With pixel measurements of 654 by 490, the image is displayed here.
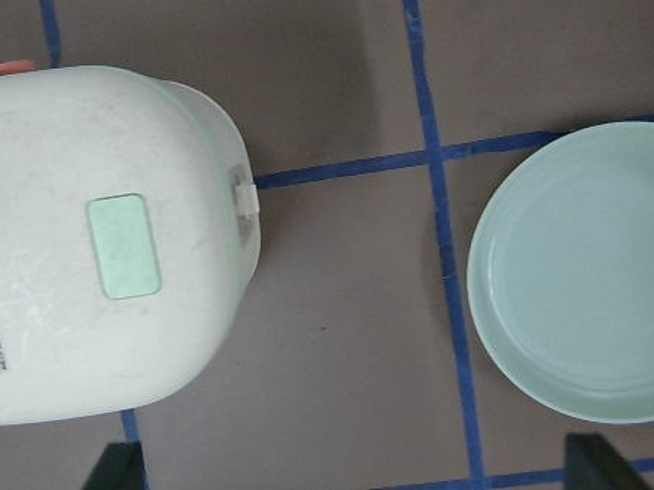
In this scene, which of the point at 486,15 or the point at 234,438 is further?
the point at 234,438

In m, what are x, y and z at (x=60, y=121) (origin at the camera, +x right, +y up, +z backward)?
(-0.115, 0.053, -0.292)

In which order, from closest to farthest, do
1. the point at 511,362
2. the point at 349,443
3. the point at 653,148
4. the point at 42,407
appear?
1. the point at 42,407
2. the point at 653,148
3. the point at 511,362
4. the point at 349,443

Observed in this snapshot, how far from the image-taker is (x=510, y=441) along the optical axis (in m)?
0.509

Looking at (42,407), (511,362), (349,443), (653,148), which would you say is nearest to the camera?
(42,407)

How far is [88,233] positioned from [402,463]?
0.315 m

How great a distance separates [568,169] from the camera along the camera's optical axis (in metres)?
0.456

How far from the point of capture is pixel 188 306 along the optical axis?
0.308 m

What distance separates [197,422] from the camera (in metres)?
0.516

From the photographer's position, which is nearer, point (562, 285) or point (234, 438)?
point (562, 285)

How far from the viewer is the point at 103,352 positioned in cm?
30.9

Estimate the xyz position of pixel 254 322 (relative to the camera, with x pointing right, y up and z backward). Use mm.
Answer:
(-53, -55, -499)

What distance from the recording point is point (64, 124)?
292 mm

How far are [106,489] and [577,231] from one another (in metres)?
0.403

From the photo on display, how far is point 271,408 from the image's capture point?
51.1cm

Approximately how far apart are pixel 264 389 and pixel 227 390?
28 mm

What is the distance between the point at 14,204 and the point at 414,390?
31.2cm

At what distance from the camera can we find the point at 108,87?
29.5cm

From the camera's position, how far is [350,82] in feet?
1.513

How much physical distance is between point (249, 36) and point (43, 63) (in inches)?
5.75

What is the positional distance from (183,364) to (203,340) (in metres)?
0.014

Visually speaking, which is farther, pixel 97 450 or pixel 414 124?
pixel 97 450

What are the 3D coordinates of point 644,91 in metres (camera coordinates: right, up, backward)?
(0.209, 0.102, -0.456)
